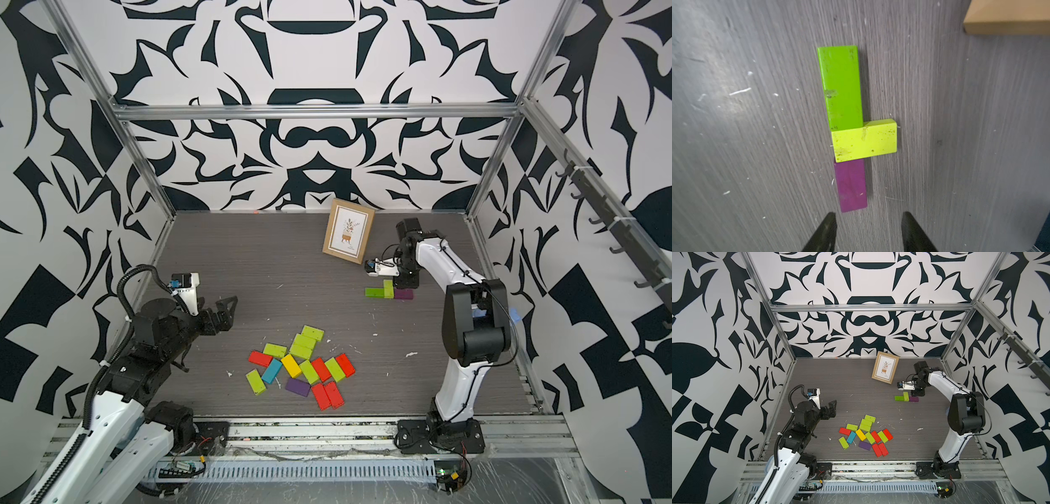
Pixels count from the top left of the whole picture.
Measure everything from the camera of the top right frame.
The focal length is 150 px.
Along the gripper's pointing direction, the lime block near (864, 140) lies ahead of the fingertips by 5.6 cm.
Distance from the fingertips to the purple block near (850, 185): 5.9 cm.
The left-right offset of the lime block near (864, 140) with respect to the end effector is 0.8 cm left.
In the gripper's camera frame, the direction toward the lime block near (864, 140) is up.
